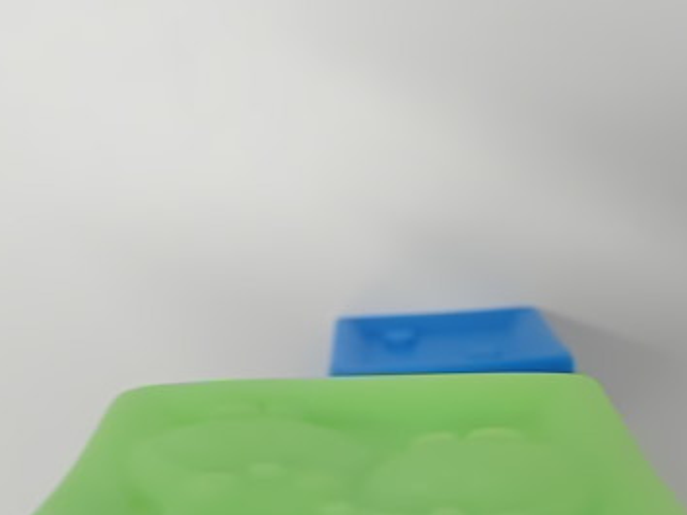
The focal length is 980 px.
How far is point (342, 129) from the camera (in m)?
0.247
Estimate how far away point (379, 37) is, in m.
0.241
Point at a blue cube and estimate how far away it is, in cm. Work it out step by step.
Location: (501, 339)
Opposite edges: (334, 342), (557, 339)
Span in pixels = sqrt((557 - 334)^2 + (342 - 339)^2) = 223 px
Real span: about 5.4 cm
Distance = focal length * real span / span in pixels = 980 * 5.4 / 223 = 23.7 cm
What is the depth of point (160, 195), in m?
0.252
